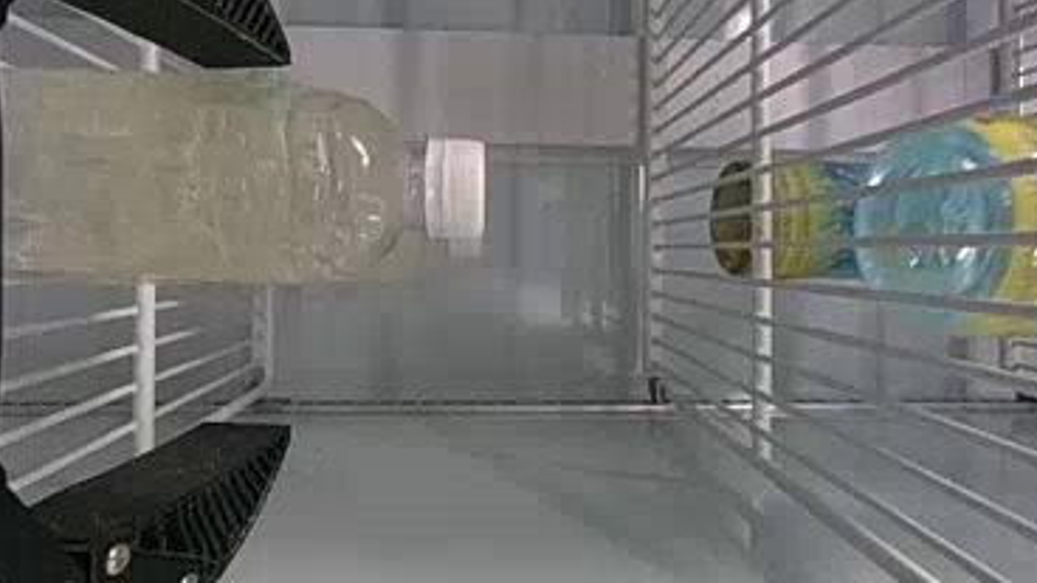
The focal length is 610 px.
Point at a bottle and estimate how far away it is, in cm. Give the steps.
Position in the image: (190, 178)
Edges: (242, 77), (242, 280)
Size in pixels = 280 - 77 = 203 px
Actual size ≈ 5.6 cm
Depth = focal length * actual size / size in pixels = 610 * 5.6 / 203 = 16.8 cm
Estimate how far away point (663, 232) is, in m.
0.449
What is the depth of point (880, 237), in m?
0.192
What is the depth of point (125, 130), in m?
0.157
